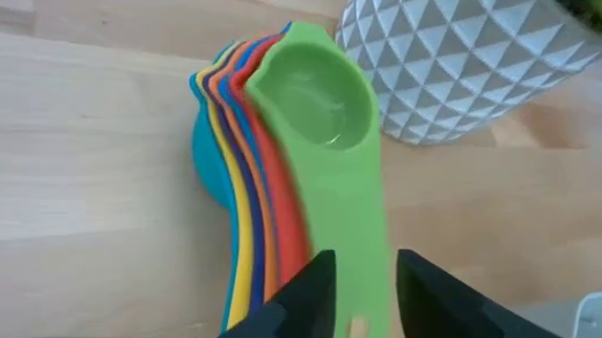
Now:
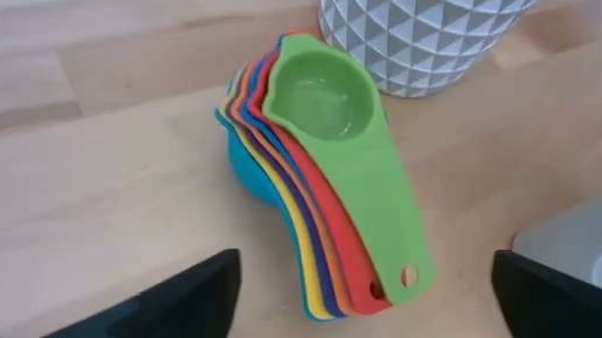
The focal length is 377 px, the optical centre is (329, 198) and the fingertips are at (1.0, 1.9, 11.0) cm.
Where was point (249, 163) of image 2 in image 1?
[209, 145]
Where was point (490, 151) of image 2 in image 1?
[466, 220]
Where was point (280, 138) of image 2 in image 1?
[253, 125]
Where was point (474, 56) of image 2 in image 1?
[479, 119]
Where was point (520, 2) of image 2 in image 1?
[541, 80]
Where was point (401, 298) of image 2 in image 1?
out of view
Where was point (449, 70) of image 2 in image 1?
[451, 125]
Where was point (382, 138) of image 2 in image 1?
[371, 158]
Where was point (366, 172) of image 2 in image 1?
[342, 193]
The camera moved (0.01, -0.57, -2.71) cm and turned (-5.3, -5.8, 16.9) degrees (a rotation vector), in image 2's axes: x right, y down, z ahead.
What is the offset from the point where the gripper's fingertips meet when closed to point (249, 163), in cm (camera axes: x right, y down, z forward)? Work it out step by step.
In image 1: (209, 145)
Lens distortion: small
Corrected for the turn = (209, 145) rotated by (5.3, 5.8, -16.9) degrees = (233, 143)
Disparity in y = 143 − 163 = -20 px
Pixels from centre = 143 − 198 = -55 px
Depth = (focal length × move down − pixels from centre × move ahead) ÷ disparity = (377 × (-0.57) − (-55) × (-2.71)) ÷ (-20) = (-214.89 − 149.05) ÷ (-20) = -363.94 ÷ (-20) = 18.2 cm
Right of the camera = (x − centre x) × depth ÷ focal length = (249 − 329) × 18.2 ÷ 377 = -3.9 cm
Down from the camera = (y − centre y) × depth ÷ focal length = (163 − 198) × 18.2 ÷ 377 = -1.7 cm
From the fingertips = (right, down, depth) − fingertips = (-3.9, -1.7, 18.2) − (1.0, 1.9, 11.0) = (-4.9, -3.6, 7.2) cm
Between the fingers? no
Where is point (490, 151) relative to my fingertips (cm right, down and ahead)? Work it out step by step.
In image 1: (466, 220)
Lens distortion: small
Corrected for the turn = (466, 220) rotated by (5.3, 5.8, -16.9) degrees = (506, 137)
Disparity in x = 506 − 490 = 16 px
Pixels from centre = 506 − 329 = 177 px
Depth = (focal length × move right − pixels from centre × move ahead) ÷ disparity = (377 × 0.01 − 177 × (-2.71)) ÷ 16 = (3.77 − (-479.67)) ÷ 16 = 483.44 ÷ 16 = 30.2 cm
Right of the camera = (x − centre x) × depth ÷ focal length = (490 − 329) × 30.2 ÷ 377 = 12.9 cm
Down from the camera = (y − centre y) × depth ÷ focal length = (151 − 198) × 30.2 ÷ 377 = -3.8 cm
From the fingertips = (right, down, depth) − fingertips = (12.9, -3.8, 30.2) − (1.0, 1.9, 11.0) = (11.9, -5.7, 19.2) cm
Between the fingers? no
